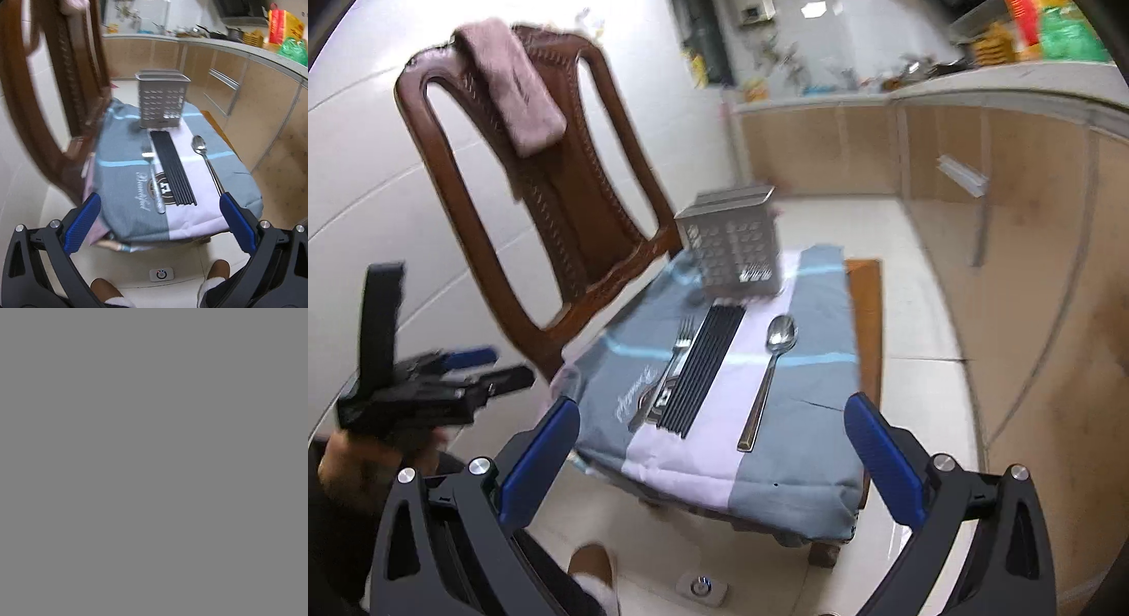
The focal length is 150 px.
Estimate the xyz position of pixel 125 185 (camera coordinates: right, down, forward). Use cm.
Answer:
(-5.9, 6.4, 29.2)

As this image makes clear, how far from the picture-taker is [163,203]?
269 mm

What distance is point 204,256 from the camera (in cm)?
51.4

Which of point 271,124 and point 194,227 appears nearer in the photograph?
point 194,227

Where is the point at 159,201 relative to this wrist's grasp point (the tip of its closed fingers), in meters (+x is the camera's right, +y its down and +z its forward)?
(0.005, 0.058, 0.139)

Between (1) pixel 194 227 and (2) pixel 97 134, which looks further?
(2) pixel 97 134

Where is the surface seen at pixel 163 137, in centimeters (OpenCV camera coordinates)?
(2.8, -4.7, 41.2)

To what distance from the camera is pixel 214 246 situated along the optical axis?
554 millimetres

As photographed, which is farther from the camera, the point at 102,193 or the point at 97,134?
the point at 97,134

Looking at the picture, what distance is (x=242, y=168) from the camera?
324mm

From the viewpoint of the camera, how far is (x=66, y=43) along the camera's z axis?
162mm

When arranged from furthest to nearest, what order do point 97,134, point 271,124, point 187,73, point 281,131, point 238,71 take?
point 187,73 > point 238,71 > point 271,124 > point 281,131 > point 97,134

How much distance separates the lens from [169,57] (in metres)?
1.91

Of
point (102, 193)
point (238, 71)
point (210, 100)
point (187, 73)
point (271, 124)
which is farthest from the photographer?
point (187, 73)

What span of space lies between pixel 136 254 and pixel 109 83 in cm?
67.8

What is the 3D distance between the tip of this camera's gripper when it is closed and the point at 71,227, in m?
0.08

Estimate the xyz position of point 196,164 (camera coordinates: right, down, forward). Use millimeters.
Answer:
(104, 26, 344)

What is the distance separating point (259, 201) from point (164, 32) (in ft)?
8.16

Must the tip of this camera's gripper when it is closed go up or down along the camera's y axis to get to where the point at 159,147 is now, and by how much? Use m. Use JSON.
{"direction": "up", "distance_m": 0.050}

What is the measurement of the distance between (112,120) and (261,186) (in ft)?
2.53

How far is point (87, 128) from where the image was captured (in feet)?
0.88

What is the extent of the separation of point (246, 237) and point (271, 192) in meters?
0.71

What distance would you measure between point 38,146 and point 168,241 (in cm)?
25.4

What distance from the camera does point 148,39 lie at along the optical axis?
65.68 inches

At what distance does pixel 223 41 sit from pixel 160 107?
35.74 inches

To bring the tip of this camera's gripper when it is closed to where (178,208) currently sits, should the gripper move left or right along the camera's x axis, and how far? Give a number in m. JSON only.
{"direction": "right", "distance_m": 0.042}

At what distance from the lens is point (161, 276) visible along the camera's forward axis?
44.2 centimetres
